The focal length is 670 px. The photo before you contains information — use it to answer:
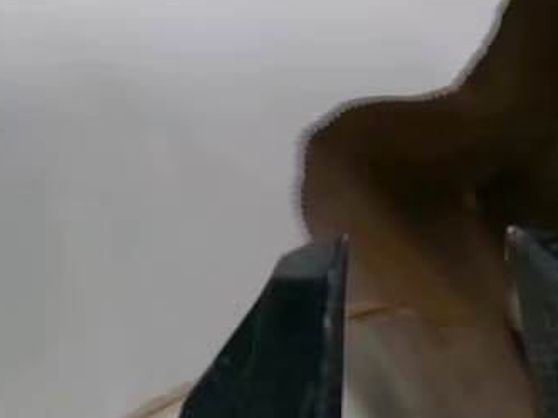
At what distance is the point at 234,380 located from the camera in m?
0.068

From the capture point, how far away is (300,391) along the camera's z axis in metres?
0.065

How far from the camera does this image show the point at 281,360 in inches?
2.71

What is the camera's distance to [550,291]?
77 millimetres

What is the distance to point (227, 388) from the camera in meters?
0.067

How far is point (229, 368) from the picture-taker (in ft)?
0.226

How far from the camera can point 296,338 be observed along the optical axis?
7.1 centimetres

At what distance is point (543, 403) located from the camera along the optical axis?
0.255ft
